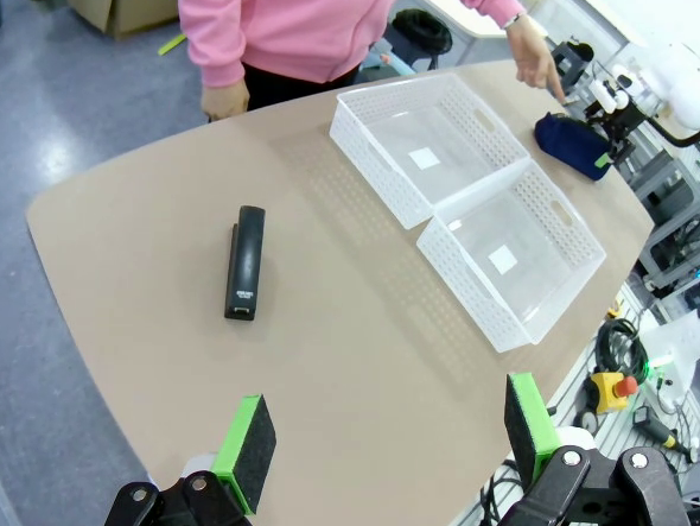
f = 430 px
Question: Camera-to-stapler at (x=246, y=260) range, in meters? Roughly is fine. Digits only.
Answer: 0.43

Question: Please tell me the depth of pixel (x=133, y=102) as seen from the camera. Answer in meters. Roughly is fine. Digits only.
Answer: 1.66

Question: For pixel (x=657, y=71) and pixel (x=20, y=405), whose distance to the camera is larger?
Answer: pixel (x=20, y=405)

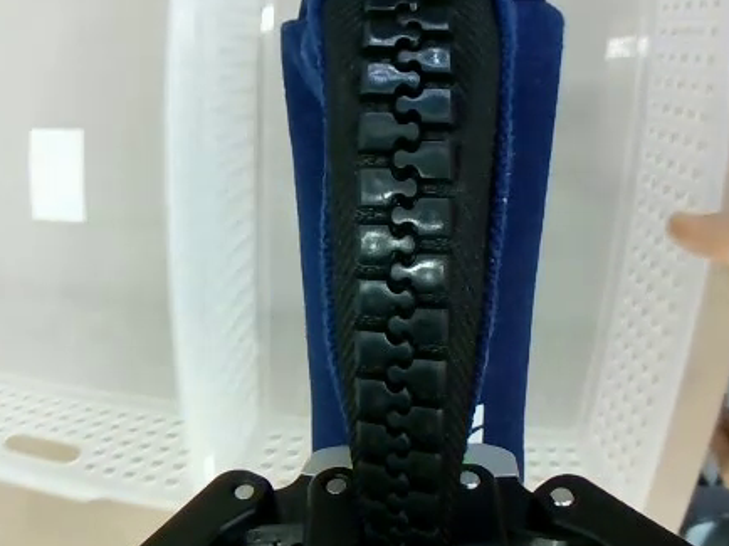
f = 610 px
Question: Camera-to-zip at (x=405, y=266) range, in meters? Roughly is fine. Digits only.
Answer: 0.08

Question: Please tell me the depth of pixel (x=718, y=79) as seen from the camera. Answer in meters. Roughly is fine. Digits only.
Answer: 0.20

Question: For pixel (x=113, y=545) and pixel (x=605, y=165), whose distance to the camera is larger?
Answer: pixel (x=113, y=545)

